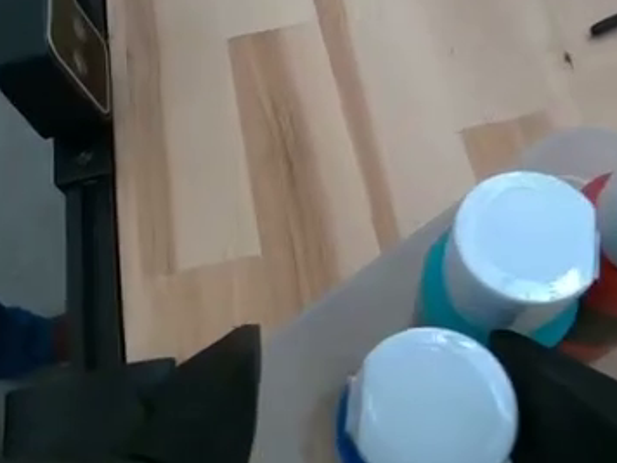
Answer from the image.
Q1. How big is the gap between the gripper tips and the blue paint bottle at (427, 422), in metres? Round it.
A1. Approximately 0.03 metres

